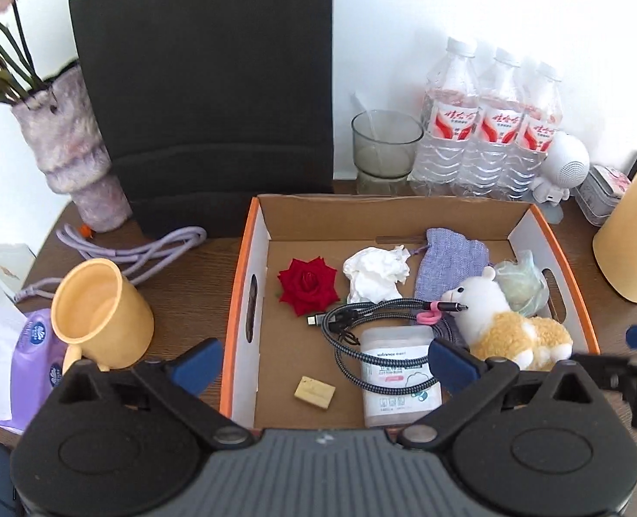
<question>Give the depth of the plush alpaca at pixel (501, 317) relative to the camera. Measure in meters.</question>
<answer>0.233 meters.</answer>
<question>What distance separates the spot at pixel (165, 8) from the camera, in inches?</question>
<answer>7.3 inches.</answer>
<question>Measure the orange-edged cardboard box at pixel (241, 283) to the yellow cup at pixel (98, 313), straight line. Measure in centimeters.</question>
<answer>19.0 centimeters.</answer>
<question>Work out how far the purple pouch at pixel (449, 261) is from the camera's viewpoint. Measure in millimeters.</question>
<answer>334 millimeters.</answer>
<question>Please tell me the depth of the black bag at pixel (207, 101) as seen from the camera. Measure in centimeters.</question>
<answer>25.8 centimeters.</answer>
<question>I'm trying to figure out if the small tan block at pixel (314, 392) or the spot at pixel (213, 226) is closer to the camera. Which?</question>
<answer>The small tan block at pixel (314, 392).</answer>
